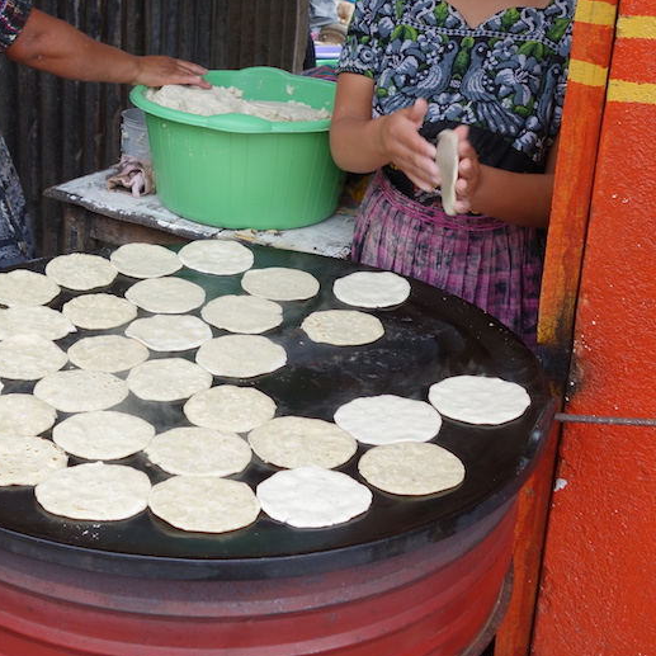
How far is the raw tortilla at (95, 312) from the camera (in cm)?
184.8
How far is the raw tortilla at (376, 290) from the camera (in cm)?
191.5
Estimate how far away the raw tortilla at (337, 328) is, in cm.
177.7
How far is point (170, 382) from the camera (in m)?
1.618
